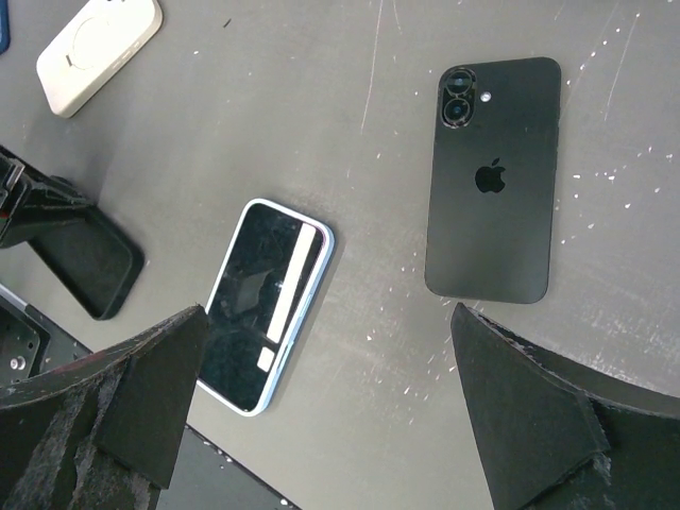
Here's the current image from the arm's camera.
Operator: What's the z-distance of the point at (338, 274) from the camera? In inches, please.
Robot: 11.5
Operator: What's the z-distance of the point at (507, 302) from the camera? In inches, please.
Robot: 9.7
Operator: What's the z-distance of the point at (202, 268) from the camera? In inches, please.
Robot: 13.3
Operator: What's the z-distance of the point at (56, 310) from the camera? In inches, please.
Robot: 15.9
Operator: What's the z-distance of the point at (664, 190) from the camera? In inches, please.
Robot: 8.8
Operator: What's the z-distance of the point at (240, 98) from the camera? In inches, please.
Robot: 13.2
